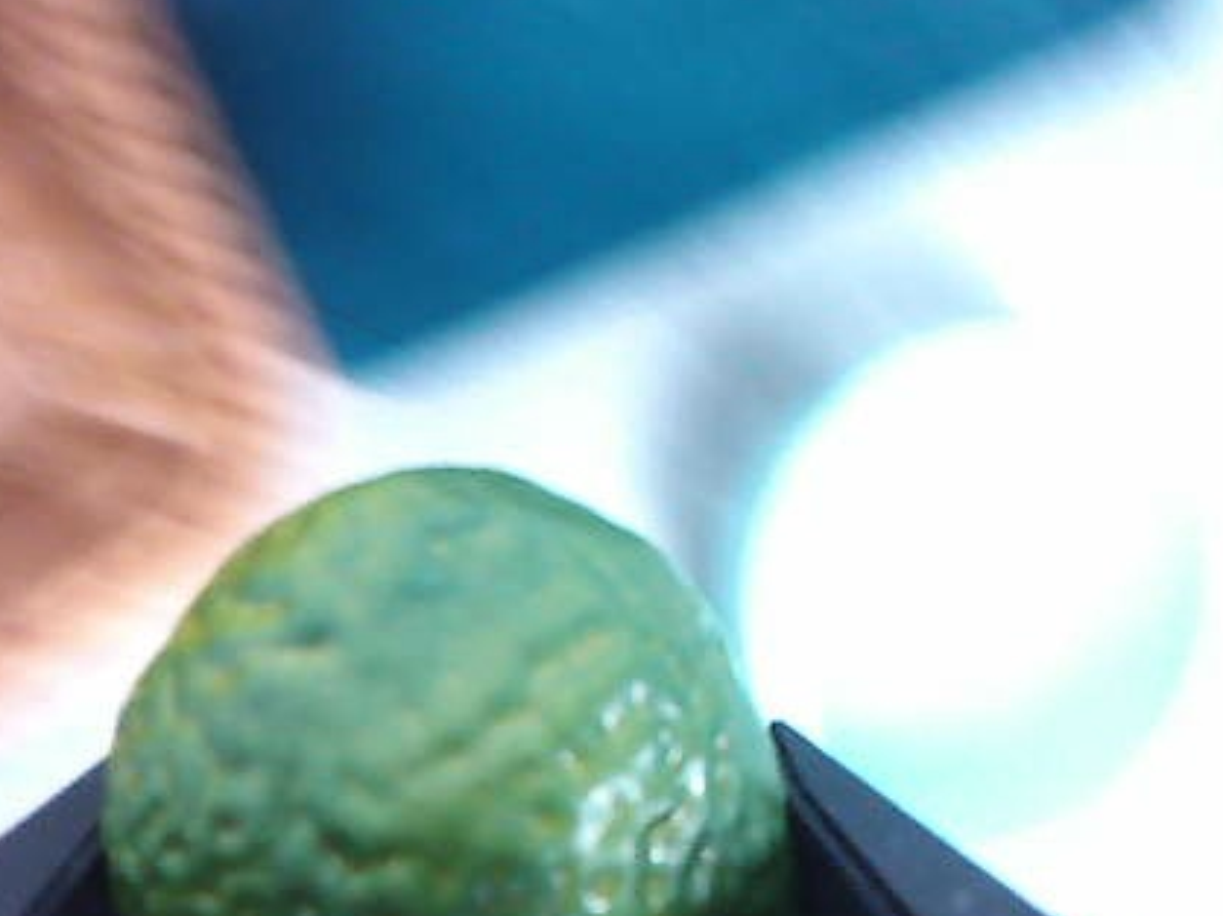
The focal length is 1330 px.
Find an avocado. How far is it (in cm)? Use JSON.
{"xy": [454, 812], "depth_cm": 8.0}
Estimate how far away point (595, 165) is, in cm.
31.8
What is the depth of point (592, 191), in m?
0.318
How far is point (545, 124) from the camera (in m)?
0.314
